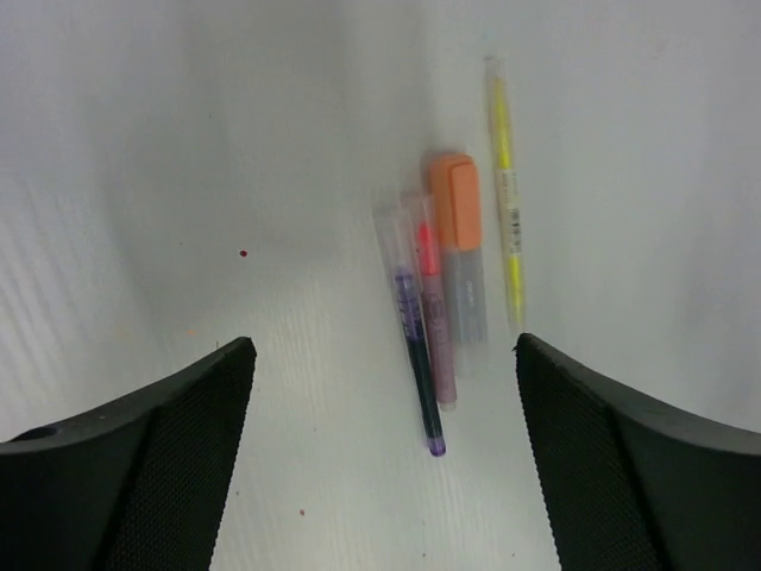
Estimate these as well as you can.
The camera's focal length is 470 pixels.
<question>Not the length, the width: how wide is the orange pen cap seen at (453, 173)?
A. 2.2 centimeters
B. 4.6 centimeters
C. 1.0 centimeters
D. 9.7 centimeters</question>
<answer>A</answer>
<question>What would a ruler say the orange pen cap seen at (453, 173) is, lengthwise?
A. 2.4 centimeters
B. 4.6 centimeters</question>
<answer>B</answer>
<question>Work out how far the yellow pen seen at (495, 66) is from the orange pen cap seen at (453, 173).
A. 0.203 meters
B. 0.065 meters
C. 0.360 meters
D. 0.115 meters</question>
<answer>B</answer>
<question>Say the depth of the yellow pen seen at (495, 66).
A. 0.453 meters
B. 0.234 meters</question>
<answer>B</answer>
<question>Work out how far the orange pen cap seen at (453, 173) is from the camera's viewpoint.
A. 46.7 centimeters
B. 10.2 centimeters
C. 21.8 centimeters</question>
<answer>C</answer>
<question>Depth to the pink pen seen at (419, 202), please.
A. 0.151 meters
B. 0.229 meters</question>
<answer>B</answer>
